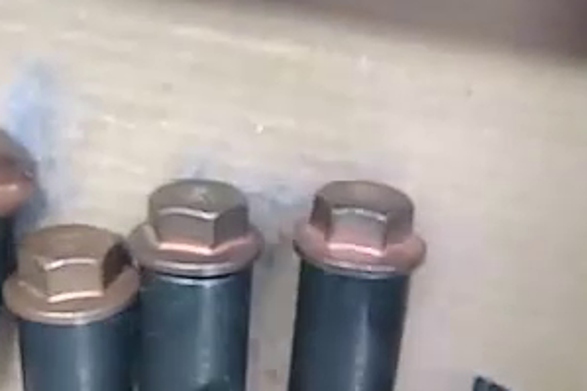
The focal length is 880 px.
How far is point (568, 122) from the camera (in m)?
0.142
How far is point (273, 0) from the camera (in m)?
0.135
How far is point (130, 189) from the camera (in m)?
0.146
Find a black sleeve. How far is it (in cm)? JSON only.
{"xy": [344, 352], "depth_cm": 13.6}
